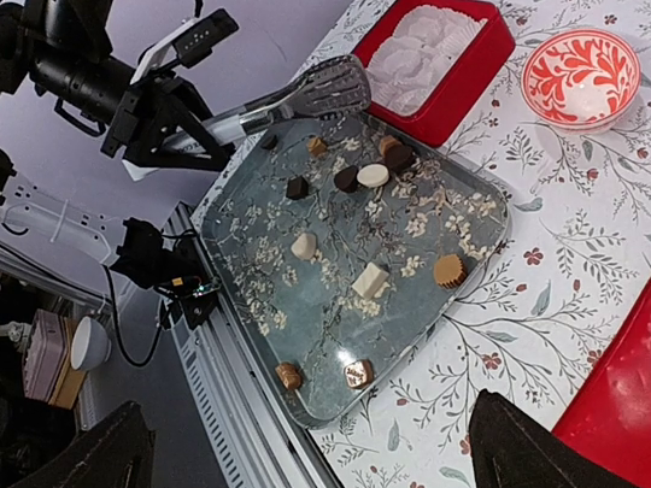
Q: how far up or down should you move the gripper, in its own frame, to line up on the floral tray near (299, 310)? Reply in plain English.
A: The gripper should go 8.3 inches down.
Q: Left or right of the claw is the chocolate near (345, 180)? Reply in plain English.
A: Hmm, right.
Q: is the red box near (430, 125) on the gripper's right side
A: Yes
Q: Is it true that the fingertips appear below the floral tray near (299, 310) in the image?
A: Yes.
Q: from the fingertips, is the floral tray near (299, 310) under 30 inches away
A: Yes
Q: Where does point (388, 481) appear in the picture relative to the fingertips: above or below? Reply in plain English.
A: In the picture, point (388, 481) is below the fingertips.
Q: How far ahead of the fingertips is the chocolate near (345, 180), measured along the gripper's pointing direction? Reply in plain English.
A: About 15.5 inches, forward only.
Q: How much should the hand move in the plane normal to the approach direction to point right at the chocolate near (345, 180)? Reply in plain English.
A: Move 1.8 inches right and 3.2 inches down.
